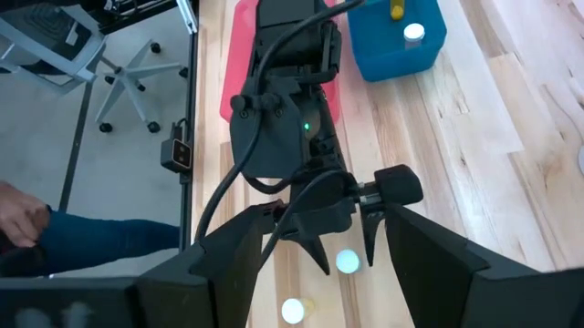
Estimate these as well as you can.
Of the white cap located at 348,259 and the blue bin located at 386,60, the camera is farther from the blue bin.
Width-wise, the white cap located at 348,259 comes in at 26 millimetres.
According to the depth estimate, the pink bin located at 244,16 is 570 millimetres from the camera.
